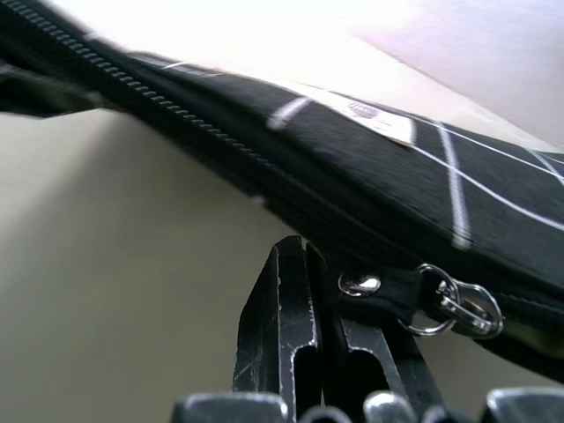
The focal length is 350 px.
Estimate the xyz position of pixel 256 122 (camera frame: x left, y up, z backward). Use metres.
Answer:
(0.005, 0.020, -0.077)

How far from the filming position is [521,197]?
0.10 m

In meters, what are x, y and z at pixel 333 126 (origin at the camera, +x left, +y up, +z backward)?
(-0.014, 0.021, -0.086)

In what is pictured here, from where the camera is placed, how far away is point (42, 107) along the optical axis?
0.305 feet

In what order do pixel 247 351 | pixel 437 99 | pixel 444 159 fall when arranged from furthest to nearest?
pixel 437 99
pixel 444 159
pixel 247 351

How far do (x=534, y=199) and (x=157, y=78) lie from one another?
0.10 meters

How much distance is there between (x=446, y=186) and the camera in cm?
8.5

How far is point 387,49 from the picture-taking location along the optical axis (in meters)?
0.20

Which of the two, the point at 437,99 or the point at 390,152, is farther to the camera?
the point at 437,99

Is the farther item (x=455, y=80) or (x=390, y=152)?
(x=455, y=80)

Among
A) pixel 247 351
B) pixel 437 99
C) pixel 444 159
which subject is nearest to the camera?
pixel 247 351

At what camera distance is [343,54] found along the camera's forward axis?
0.20 metres

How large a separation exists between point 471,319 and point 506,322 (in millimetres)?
10

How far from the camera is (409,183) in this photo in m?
0.08

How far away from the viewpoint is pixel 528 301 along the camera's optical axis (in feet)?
0.23

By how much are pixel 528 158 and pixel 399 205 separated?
0.09 metres

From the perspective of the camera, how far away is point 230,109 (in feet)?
0.26

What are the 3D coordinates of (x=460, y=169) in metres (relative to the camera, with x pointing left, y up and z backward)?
(-0.051, 0.011, -0.096)

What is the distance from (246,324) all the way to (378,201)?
37mm

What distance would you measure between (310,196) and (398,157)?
3.0 centimetres

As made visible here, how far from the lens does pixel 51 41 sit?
0.08 metres

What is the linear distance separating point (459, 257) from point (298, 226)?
3.4cm
